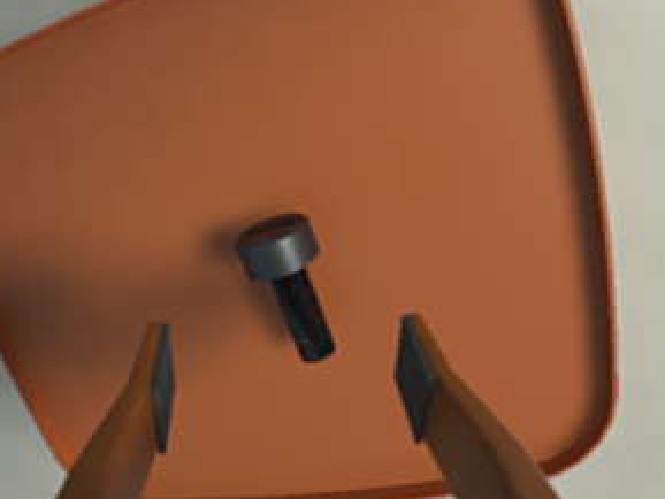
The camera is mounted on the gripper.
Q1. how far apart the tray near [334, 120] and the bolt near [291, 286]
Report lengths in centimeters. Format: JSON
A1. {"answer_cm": 6.5}

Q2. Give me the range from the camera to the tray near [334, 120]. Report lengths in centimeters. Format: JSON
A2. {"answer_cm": 22.7}

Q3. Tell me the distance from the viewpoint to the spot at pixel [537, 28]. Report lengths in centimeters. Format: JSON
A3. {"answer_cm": 20.4}

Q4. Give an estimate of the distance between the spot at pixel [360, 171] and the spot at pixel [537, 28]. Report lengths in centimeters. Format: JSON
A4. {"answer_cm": 8.7}

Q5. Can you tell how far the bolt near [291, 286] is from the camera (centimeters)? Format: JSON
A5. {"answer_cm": 23.4}

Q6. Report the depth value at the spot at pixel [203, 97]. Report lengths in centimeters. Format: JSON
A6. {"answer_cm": 22.9}

